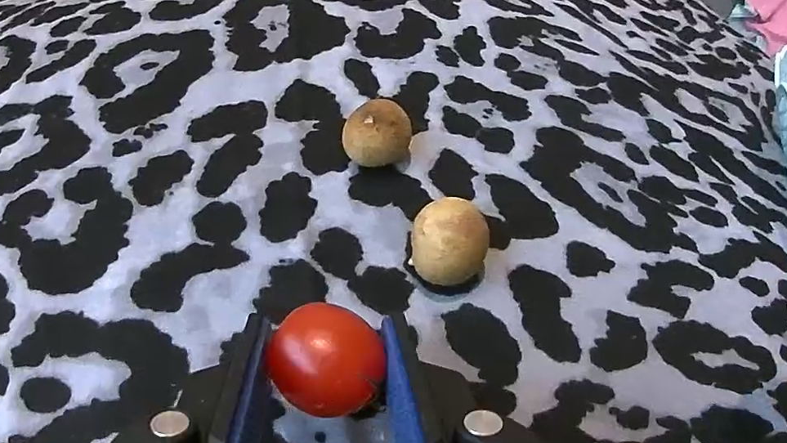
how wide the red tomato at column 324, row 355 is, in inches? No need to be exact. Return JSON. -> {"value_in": 1}
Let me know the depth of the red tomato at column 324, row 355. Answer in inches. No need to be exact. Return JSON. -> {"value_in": 4}
